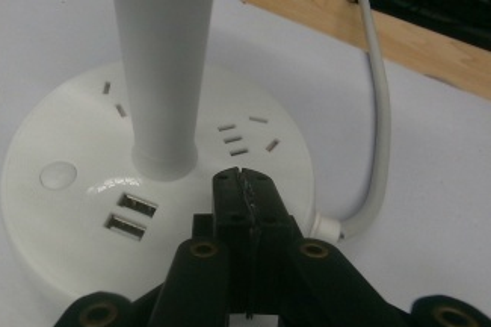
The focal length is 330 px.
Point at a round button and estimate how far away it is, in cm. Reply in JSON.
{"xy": [58, 173], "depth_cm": 11.6}
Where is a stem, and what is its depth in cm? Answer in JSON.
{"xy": [165, 84], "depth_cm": 8.5}
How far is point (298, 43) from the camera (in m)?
0.22
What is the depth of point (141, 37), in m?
0.07
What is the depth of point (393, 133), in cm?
18.3
